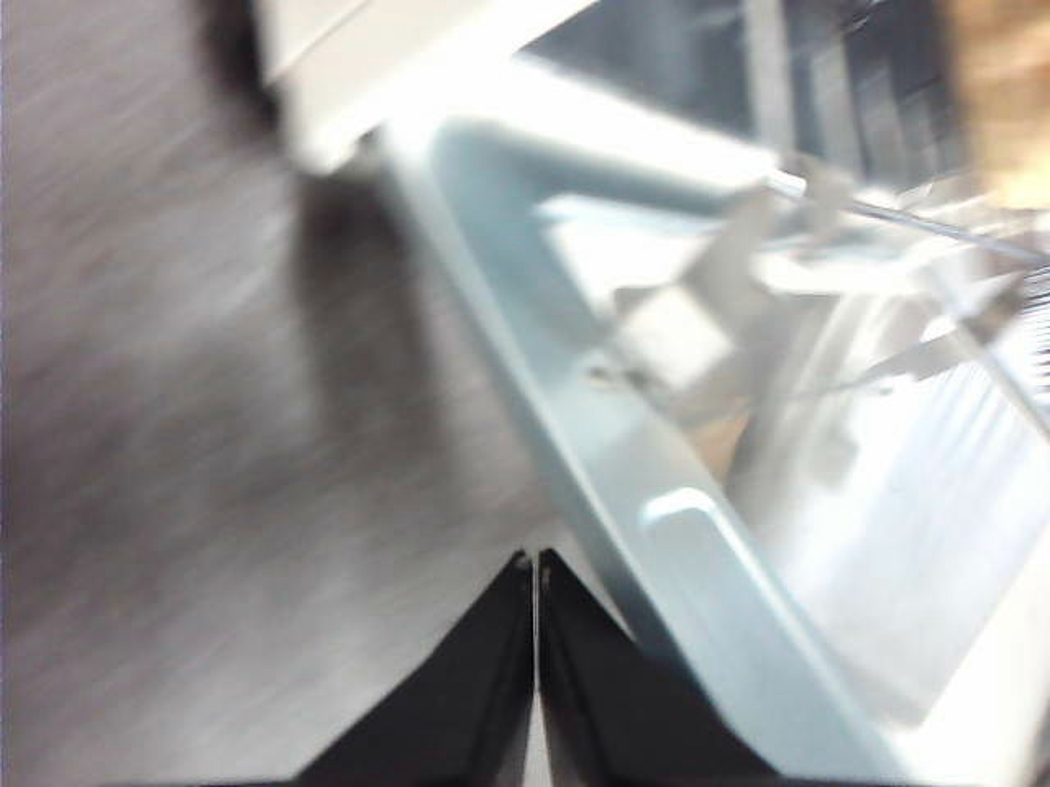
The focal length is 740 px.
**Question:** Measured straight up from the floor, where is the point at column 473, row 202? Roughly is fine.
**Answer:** around 2 cm

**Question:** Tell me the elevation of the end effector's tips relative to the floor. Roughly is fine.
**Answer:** around 5 cm

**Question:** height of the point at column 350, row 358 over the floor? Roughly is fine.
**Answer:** around 0 cm

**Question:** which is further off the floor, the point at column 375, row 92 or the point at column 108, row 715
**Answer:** the point at column 375, row 92

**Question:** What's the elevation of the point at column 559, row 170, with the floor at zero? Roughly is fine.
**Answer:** around 2 cm

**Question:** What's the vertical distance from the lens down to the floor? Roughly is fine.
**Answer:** around 14 cm

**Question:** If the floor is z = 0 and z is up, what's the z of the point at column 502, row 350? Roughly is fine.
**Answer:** around 3 cm

